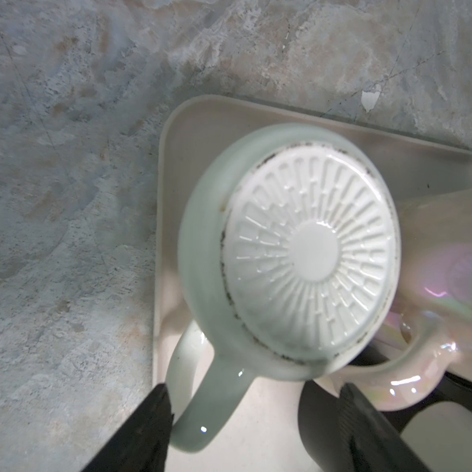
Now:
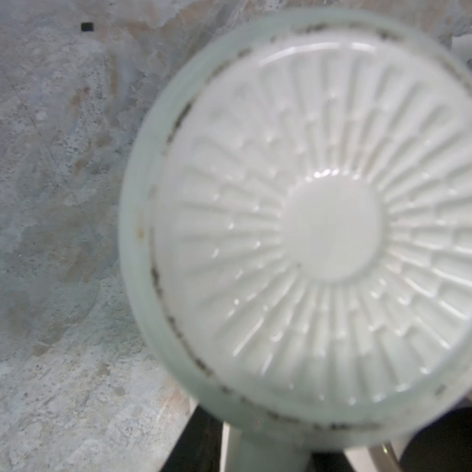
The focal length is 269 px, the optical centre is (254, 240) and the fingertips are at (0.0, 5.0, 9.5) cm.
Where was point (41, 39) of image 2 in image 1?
out of view
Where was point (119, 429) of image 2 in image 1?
[74, 363]
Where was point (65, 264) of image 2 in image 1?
[31, 200]
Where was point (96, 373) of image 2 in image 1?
[54, 309]
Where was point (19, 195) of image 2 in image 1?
out of view
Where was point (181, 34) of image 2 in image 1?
[172, 22]
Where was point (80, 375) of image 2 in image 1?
[35, 310]
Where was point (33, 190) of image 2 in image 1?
[1, 121]
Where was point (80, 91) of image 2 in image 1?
[68, 39]
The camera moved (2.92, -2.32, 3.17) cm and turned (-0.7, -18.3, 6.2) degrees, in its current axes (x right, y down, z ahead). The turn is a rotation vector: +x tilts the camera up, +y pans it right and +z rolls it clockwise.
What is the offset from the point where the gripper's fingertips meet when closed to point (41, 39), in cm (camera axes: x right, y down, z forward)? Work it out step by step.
In image 1: out of view, so can't triangulate
Depth by eye: about 14.0 cm
Right of the camera: about -11.1 cm
Down from the camera: about -9.9 cm
Offset = (right, down, depth) - fingertips = (-11.1, -9.9, 14.0) - (0.0, 5.0, 9.5) = (-11.1, -14.9, 4.5) cm
Between the fingers? no
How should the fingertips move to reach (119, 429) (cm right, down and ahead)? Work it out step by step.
In image 1: (74, 363)
Lens distortion: small
Corrected for the turn = (74, 363) rotated by (0.7, 18.3, -6.2) degrees = (191, 355)
Shift in y = 355 - 429 = -74 px
Pixels from centre = 355 - 240 = 115 px
Depth = (focal length * move down - pixels from centre * move ahead) / shift = (269 * (-2.32) - 115 * 3.17) / (-74) = (-624.08 - 364.55) / (-74) = -988.63 / (-74) = 13.4 cm
Right of the camera: about -6.7 cm
Down from the camera: about 8.8 cm
Offset = (right, down, depth) - fingertips = (-6.7, 8.8, 13.4) - (0.0, 5.0, 9.5) = (-6.7, 3.8, 3.9) cm
Between the fingers? no
